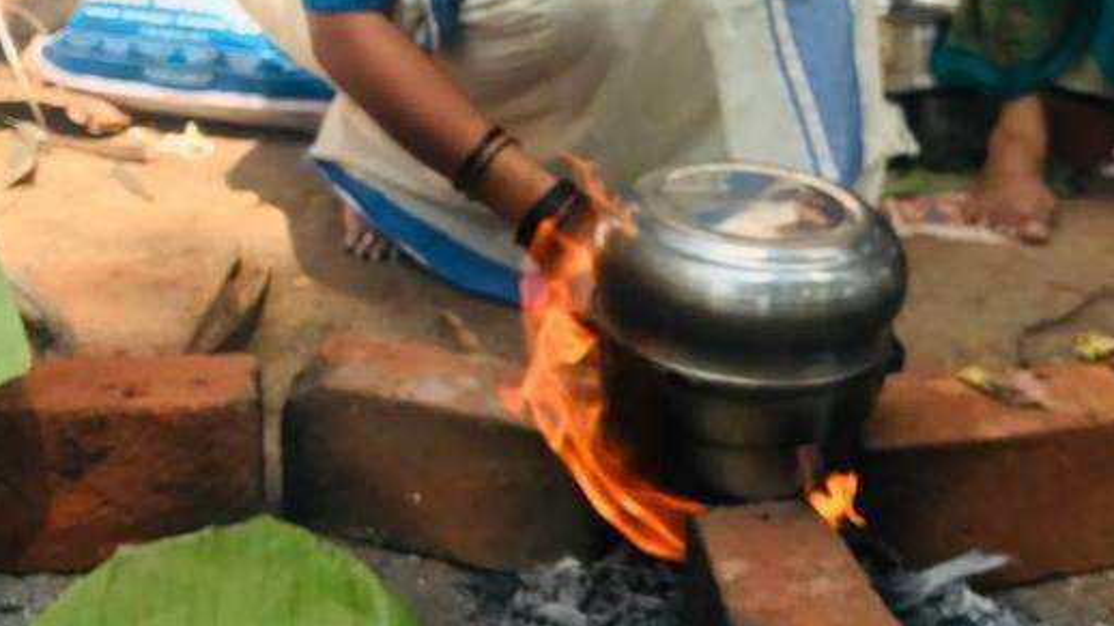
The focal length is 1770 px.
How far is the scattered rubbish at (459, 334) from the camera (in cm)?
261.9
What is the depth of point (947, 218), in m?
3.297
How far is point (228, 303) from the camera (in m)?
2.564
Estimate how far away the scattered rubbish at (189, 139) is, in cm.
339.4
